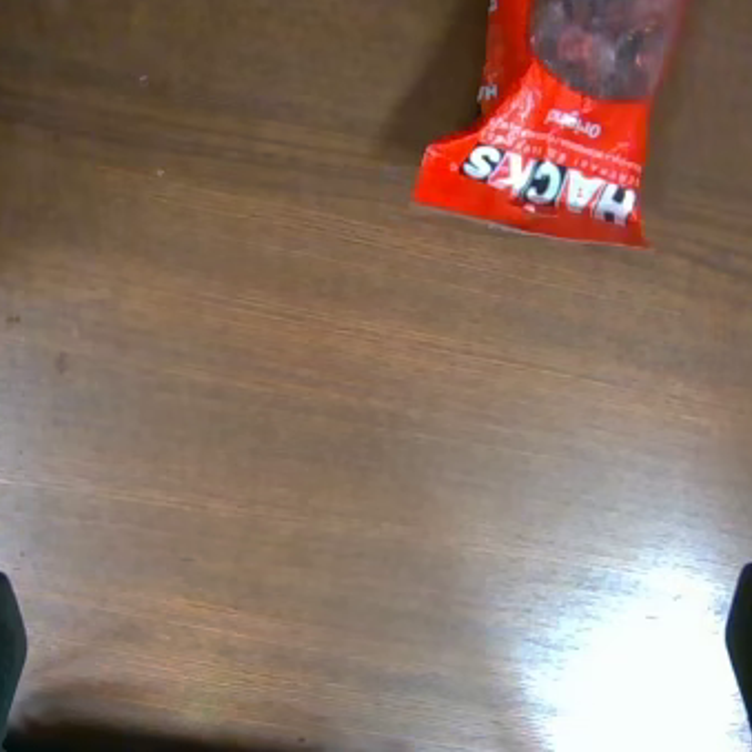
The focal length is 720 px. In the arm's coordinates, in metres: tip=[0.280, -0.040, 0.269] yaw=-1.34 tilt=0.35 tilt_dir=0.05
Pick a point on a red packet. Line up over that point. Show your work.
Red packet: at (535, 174)
Spot straight below the gripper: (344, 357)
Error right in the picture ≈ 0.089 m
Error up in the picture ≈ 0.092 m
Picture right, in the arm's axes = (cos(yaw), sin(yaw)) = (cos(-1.34), sin(-1.34)) = (0.229, -0.973)
Picture up, in the arm's axes = (-sin(yaw), cos(yaw)) = (0.973, 0.229)
Move = error right × picture right + error up × picture up = 0.089 × (0.229, -0.973) + 0.092 × (0.973, 0.229) = (0.110, -0.066) m
Target = tip + move = (0.280, -0.040) + (0.110, -0.066) = (0.390, -0.106) m
Distance to move = √(0.110² + (-0.066)²) = 0.128 m
Lined up already (within 0.02 m)? 0.128 ≥ 0.02, so no
